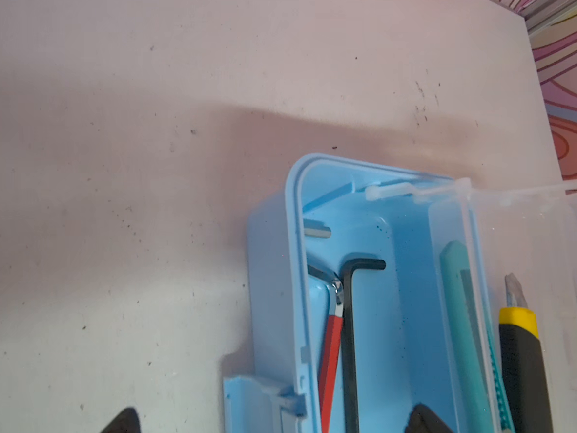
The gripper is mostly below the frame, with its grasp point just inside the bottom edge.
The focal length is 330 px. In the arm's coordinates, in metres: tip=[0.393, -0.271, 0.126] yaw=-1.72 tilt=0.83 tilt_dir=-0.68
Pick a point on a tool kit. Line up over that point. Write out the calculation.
Tool kit: at (517, 362)
Where the gripper would land: (172, 377)
Gap right in the image ≈ 0.194 m
Gap up in the image ≈ 0.005 m
Image right, in the arm's axes = (cos(yaw), sin(yaw)) = (cos(-1.72), sin(-1.72)) = (-0.149, -0.989)
Image up, in the arm's axes = (-sin(yaw), cos(yaw)) = (0.989, -0.149)
Move = gap right × image right + gap up × image up = 0.194 × (-0.149, -0.989) + 0.005 × (0.989, -0.149) = (-0.024, -0.193) m
New position = tip + move = (0.393, -0.271) + (-0.024, -0.193) = (0.369, -0.464) m
Length of the move = √((-0.024)² + (-0.193)²) = 0.194 m
Lined up before moving (within 0.02 m)? 0.194 ≥ 0.02, so no
